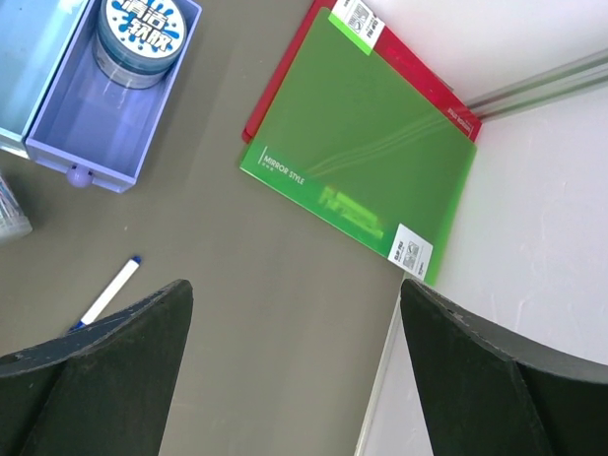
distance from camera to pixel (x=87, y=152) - 0.35 m
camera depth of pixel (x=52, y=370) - 0.07 m
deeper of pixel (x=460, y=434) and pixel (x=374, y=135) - pixel (x=374, y=135)
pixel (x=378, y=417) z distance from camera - 0.51 m
